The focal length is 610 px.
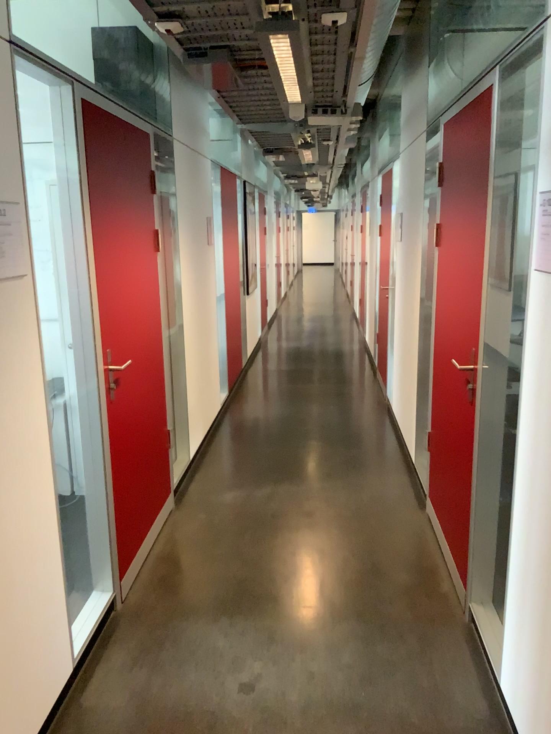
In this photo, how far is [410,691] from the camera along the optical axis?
2.18m

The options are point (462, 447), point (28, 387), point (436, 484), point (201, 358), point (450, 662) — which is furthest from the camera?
point (201, 358)

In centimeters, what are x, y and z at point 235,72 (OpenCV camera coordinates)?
(-18, -135, 288)

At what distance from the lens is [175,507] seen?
11.9 feet

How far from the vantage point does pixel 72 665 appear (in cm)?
224

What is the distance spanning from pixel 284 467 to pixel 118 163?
2354 millimetres

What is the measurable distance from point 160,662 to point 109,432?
36.0 inches

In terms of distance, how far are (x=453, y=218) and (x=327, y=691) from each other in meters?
1.95

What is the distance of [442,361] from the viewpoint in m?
2.90

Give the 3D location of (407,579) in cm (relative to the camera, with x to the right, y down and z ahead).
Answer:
(62, 103, 287)

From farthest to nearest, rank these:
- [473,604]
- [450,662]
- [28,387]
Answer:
[473,604], [450,662], [28,387]

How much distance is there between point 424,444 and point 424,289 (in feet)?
3.01

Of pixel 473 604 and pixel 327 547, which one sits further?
pixel 327 547

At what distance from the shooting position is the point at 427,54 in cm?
359

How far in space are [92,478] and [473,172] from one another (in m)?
1.97

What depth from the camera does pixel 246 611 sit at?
105 inches

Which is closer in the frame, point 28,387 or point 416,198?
point 28,387

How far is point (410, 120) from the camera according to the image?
386 cm

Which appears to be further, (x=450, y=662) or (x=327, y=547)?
(x=327, y=547)

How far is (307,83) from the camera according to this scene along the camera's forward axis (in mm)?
2928

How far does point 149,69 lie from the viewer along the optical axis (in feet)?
12.0

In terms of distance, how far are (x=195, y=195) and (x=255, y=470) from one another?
201cm

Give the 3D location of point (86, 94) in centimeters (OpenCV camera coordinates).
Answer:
(-72, -102, 236)
